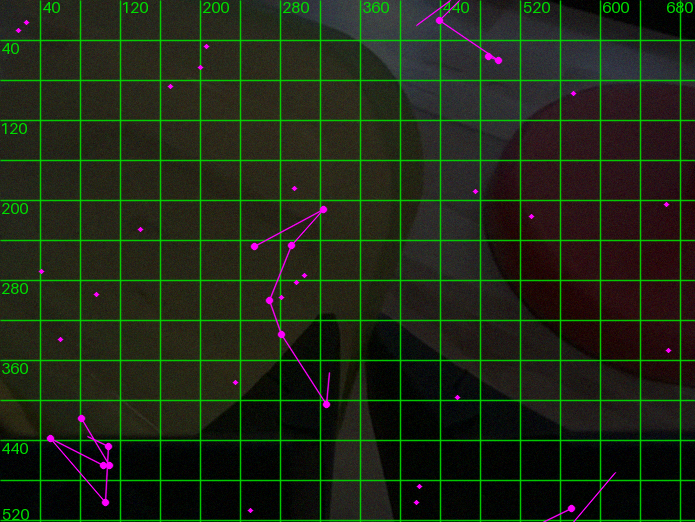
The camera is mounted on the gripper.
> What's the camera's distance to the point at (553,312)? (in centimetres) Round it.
About 20 cm.
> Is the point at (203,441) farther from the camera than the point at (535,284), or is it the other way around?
The point at (535,284).
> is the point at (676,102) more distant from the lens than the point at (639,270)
Yep.
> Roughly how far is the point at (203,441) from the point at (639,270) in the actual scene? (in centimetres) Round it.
About 20 cm.
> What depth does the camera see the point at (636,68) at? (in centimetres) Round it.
About 29 cm.
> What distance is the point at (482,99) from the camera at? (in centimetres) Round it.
About 28 cm.
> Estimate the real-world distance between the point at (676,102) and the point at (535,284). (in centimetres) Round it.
About 12 cm.
